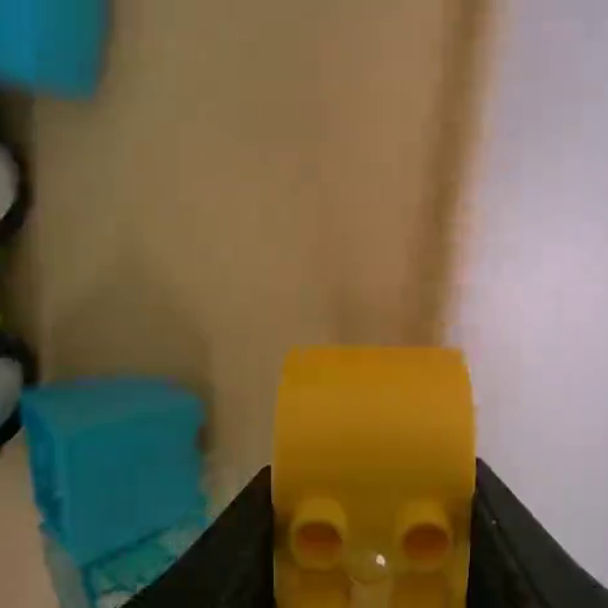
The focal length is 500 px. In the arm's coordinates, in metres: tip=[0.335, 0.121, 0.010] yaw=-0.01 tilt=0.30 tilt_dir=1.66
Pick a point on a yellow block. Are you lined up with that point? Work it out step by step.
Yellow block: pixel (373, 443)
Spot straight below the gripper: (373, 488)
Gap right in the picture ≈ 0.001 m
Gap up in the picture ≈ 0.017 m
Picture right, in the arm's axes = (cos(yaw), sin(yaw)) = (cos(-0.01), sin(-0.01)) = (1.000, -0.010)
Picture up, in the arm's axes = (-sin(yaw), cos(yaw)) = (0.010, 1.000)
Move = gap right × picture right + gap up × picture up = 0.001 × (1.000, -0.010) + 0.017 × (0.010, 1.000) = (0.001, 0.017) m
Goal = tip + move = (0.335, 0.121) + (0.001, 0.017) = (0.336, 0.138) m
Length of the move = √(0.001² + 0.017²) = 0.017 m
Lined up (within 0.02 m)? 0.017 < 0.02, so yes
